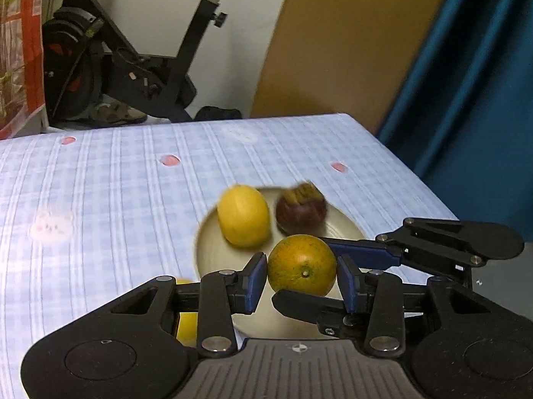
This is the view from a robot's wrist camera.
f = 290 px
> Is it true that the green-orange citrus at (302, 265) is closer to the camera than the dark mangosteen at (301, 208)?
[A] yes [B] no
[A] yes
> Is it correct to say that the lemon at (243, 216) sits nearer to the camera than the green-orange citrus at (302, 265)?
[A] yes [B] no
[B] no
